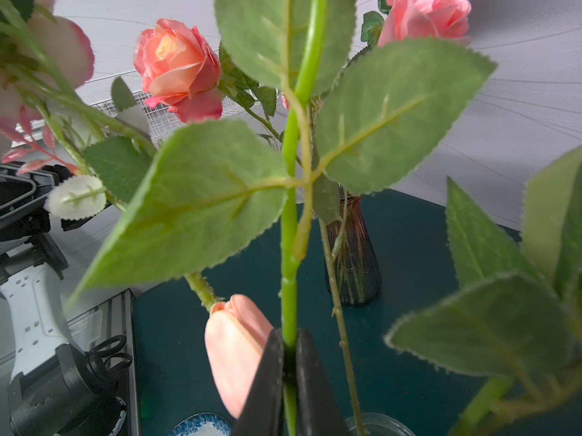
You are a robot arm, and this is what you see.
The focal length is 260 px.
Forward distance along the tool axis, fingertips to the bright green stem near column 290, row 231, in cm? About 0.7 cm
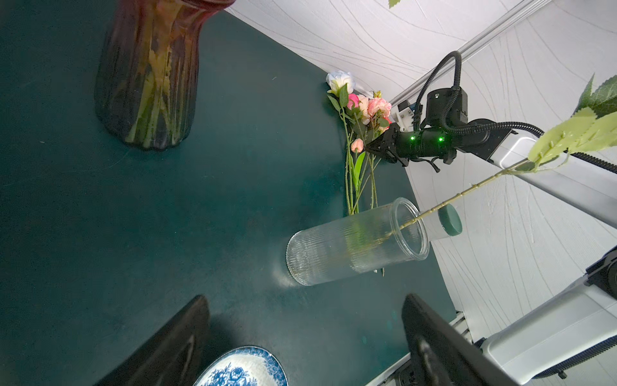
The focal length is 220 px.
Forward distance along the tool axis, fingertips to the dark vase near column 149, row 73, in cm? About 17.2 cm
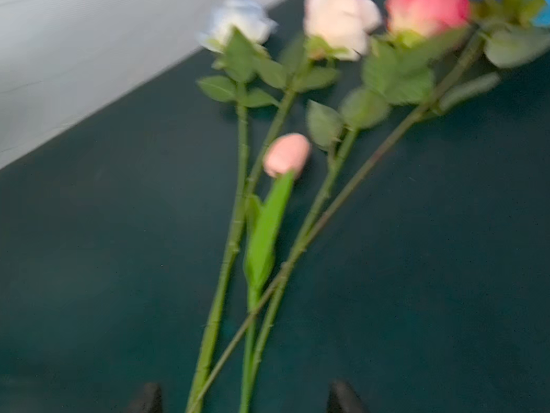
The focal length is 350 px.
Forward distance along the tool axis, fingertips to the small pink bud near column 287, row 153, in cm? About 26.5 cm
